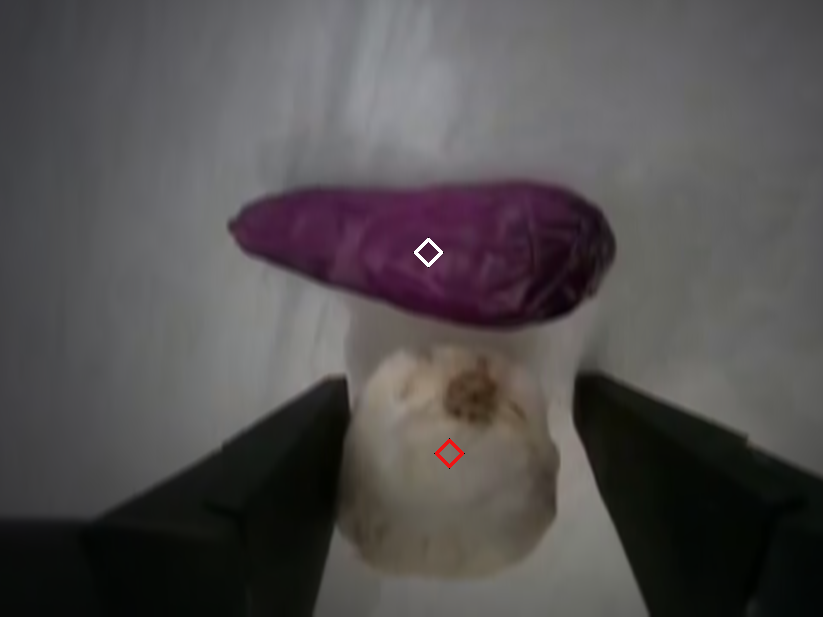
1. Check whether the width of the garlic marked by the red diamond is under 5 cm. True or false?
True
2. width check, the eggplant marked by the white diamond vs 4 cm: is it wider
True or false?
False
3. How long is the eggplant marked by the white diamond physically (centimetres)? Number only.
5.3
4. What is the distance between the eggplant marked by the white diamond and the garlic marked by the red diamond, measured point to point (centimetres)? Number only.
2.9
